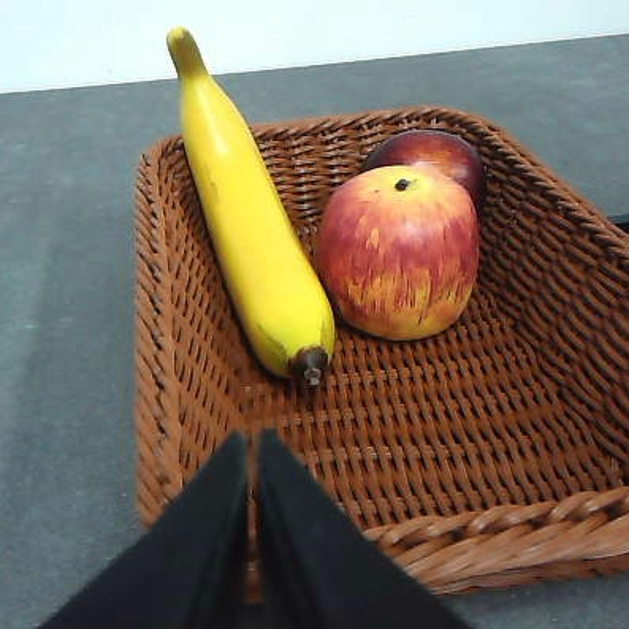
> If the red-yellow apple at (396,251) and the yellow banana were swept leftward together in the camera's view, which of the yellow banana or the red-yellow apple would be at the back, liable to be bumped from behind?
The red-yellow apple
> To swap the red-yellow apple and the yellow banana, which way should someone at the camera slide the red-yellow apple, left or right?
Left
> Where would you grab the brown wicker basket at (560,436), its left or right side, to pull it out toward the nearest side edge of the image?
Right
